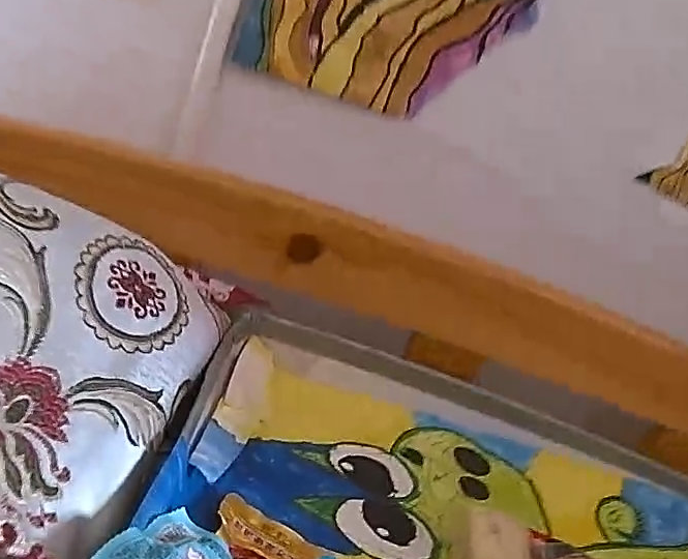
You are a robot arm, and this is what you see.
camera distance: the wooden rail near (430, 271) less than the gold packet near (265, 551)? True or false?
False
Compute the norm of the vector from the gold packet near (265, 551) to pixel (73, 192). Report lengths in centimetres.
~24.7 centimetres
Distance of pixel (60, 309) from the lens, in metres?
~0.336 metres
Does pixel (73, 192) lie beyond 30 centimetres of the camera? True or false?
True
